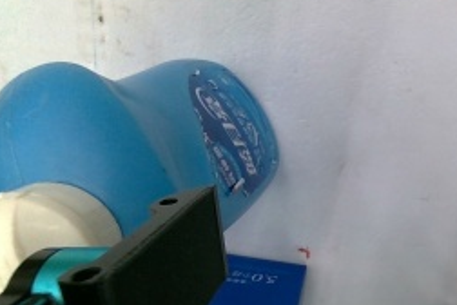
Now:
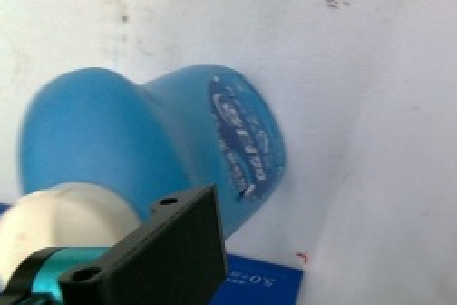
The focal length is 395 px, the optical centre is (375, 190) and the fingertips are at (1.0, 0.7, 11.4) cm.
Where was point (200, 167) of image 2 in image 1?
[181, 163]
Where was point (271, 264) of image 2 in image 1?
[272, 261]
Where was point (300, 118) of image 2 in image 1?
[290, 109]
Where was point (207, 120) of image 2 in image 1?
[189, 115]
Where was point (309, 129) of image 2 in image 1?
[300, 120]
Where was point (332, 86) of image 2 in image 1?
[321, 73]
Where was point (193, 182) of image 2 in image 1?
[174, 178]
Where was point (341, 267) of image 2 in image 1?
[345, 261]
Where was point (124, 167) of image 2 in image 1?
[96, 166]
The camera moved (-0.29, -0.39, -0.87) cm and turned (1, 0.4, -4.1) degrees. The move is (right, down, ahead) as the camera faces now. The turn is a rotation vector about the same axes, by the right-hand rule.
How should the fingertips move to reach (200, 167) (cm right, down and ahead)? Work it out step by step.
In image 1: (181, 163)
Lens distortion: small
Corrected for the turn = (181, 163) rotated by (-1, -0.4, 4.1) degrees = (180, 156)
Shift in x = 180 - 200 = -20 px
Pixels from centre = 180 - 375 = -195 px
Depth = (focal length × move right - pixels from centre × move ahead) / shift = (395 × (-0.29) - (-195) × (-0.87)) / (-20) = (-114.55 - 169.65) / (-20) = -284.2 / (-20) = 14.2 cm
Right of the camera = (x - centre x) × depth / focal length = (200 - 375) × 14.2 / 395 = -6.3 cm
Down from the camera = (y - centre y) × depth / focal length = (167 - 190) × 14.2 / 395 = -0.8 cm
Offset = (right, down, depth) - fingertips = (-6.3, -0.8, 14.2) - (1.0, 0.7, 11.4) = (-7.3, -1.5, 2.8) cm
Is that point where the fingertips would close? no
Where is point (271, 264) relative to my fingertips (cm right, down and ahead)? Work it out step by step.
In image 1: (272, 261)
Lens distortion: small
Corrected for the turn = (272, 261) rotated by (-1, -0.4, 4.1) degrees = (264, 261)
Shift in x = 264 - 271 = -7 px, too small to triangulate
Depth ≈ 31.3 cm
Right of the camera = (x - centre x) × depth / focal length = (271 - 375) × 31.3 / 395 = -8.2 cm
Down from the camera = (y - centre y) × depth / focal length = (264 - 190) × 31.3 / 395 = 5.9 cm
Offset = (right, down, depth) - fingertips = (-8.2, 5.9, 31.3) - (1.0, 0.7, 11.4) = (-9.2, 5.2, 19.9) cm
Is that point where the fingertips would close? no
